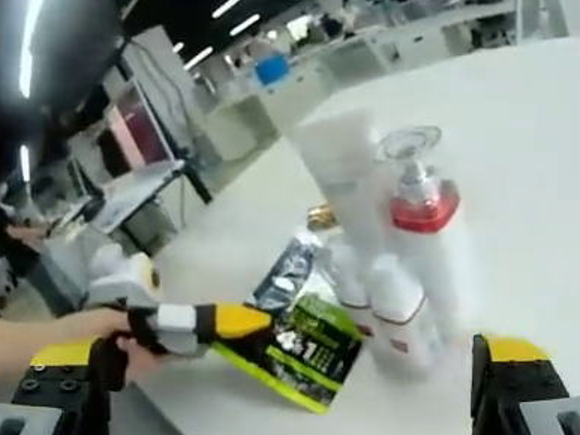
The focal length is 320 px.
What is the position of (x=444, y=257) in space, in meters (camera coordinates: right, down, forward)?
(0.092, 0.025, 0.173)

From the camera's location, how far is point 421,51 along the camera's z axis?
1.969 metres

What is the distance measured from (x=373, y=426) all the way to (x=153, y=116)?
0.736 meters

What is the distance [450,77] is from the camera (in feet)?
2.449

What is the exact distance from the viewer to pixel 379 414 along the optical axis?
0.201 metres

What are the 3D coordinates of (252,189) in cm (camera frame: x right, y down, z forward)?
(-8.8, -6.5, 73.9)

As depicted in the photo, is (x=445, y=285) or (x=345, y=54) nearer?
(x=445, y=285)

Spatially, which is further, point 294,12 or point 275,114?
point 294,12

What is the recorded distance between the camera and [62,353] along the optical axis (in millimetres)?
84

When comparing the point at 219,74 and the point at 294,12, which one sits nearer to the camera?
the point at 294,12

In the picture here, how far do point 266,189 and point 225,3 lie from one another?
4761mm

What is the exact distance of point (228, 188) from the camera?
0.845 m

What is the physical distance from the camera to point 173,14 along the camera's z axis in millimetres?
3830

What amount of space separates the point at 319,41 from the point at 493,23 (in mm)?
2850

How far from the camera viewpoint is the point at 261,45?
3.618 metres

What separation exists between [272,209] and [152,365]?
0.380 metres

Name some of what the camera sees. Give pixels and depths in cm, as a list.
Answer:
- bottles (408, 267): 16.9 cm
- green sachet (312, 357): 27.0 cm

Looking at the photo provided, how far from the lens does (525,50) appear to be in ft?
2.154
